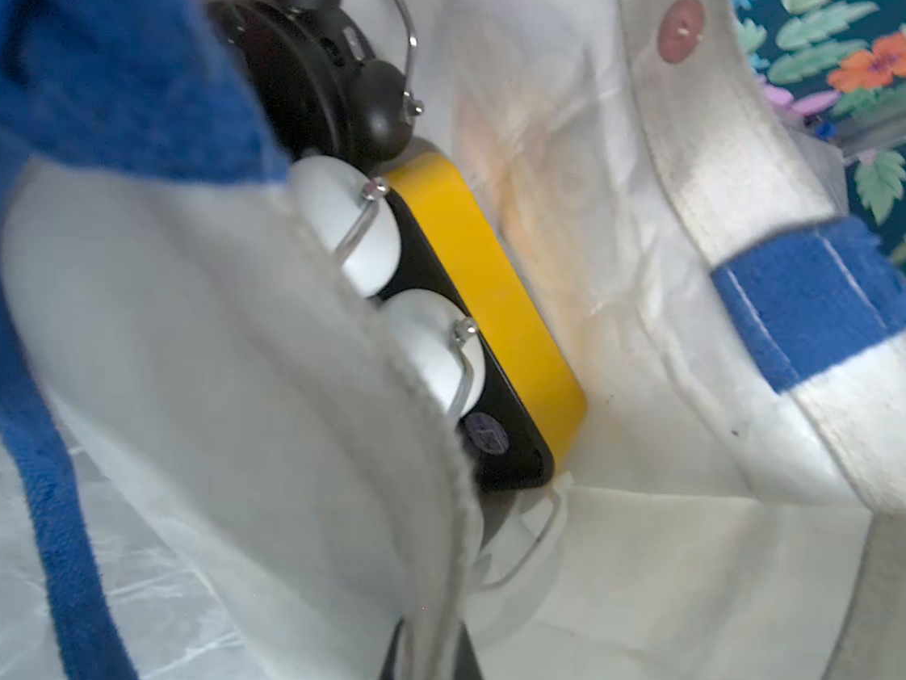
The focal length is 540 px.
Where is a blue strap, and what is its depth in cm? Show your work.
Pixel: (814, 295)
Edge pixels: (787, 234), (849, 357)
Size in the image = √((849 - 787)² + (357 - 234)²) = 138 px
Actual size ≈ 4.0 cm
Depth = focal length · actual size / size in the image = 540 · 4.0 / 138 = 15.7 cm
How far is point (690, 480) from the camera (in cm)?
22.2
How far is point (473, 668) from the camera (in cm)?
7.6
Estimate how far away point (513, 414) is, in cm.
23.8
